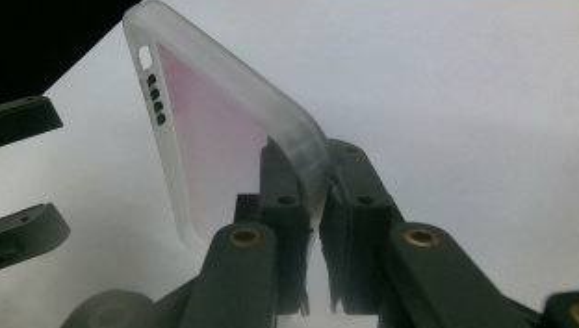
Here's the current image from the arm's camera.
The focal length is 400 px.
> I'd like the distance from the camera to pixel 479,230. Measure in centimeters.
About 22.9 cm from the camera.
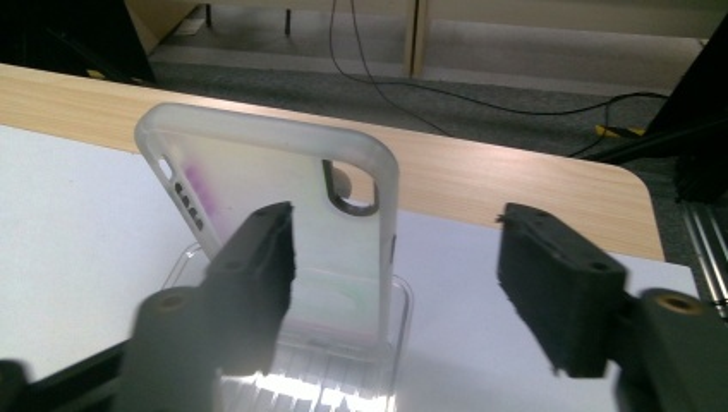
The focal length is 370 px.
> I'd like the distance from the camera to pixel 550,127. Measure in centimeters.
About 132.7 cm from the camera.
